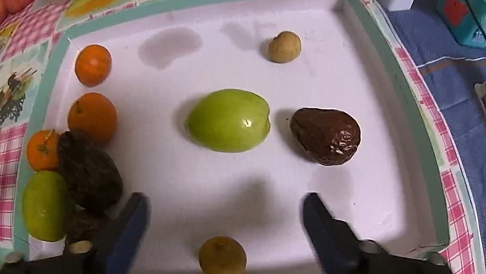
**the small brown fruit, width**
2.6 centimeters

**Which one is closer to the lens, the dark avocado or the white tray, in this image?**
The dark avocado

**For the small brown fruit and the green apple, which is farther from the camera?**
The small brown fruit

